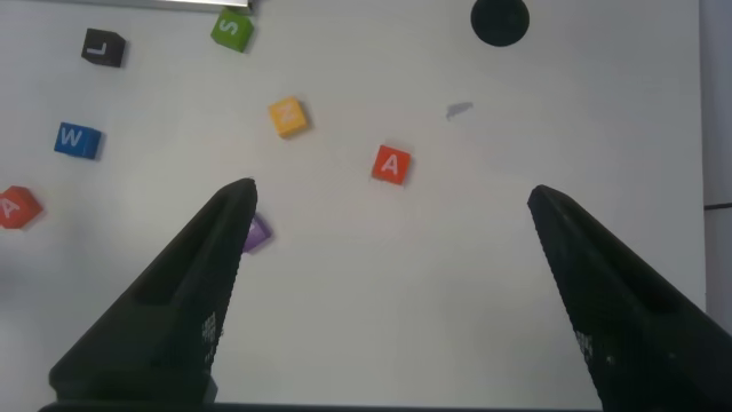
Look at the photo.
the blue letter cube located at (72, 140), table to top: 0.016 m
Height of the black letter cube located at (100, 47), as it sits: 0.017 m
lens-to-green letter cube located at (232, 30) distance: 0.353 m
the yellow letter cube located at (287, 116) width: 0.030 m
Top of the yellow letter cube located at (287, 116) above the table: 0.017 m
